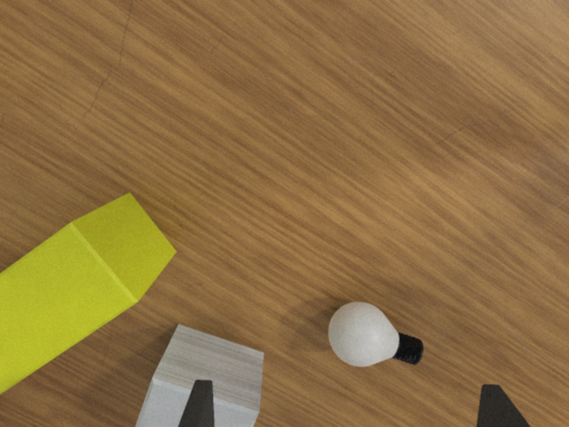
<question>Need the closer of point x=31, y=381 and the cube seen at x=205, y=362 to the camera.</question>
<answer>the cube seen at x=205, y=362</answer>
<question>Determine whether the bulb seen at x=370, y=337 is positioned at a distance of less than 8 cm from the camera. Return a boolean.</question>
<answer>false</answer>
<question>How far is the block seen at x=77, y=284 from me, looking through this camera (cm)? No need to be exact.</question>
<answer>13 cm</answer>
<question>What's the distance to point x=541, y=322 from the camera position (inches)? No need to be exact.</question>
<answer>8 in</answer>
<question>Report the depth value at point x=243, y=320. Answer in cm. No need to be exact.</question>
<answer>19 cm</answer>
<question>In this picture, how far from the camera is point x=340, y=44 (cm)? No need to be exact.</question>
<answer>16 cm</answer>
